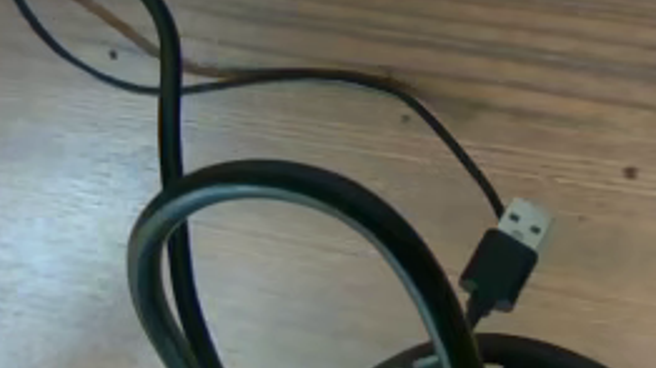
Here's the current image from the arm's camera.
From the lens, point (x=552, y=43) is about 26 centimetres away.
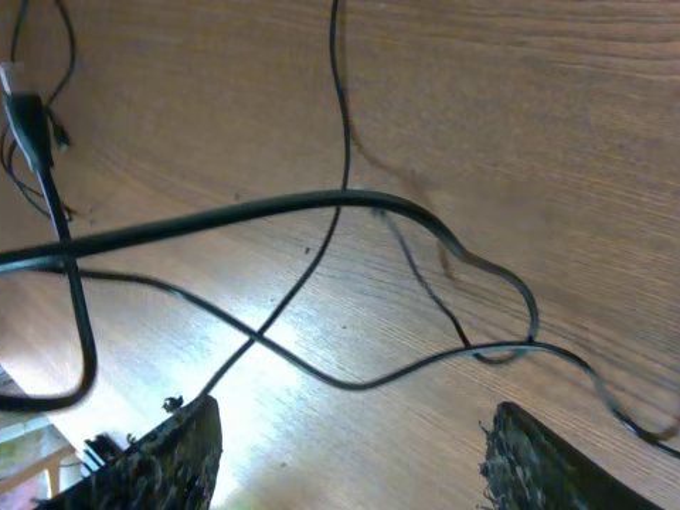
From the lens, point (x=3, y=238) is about 70 centimetres away.
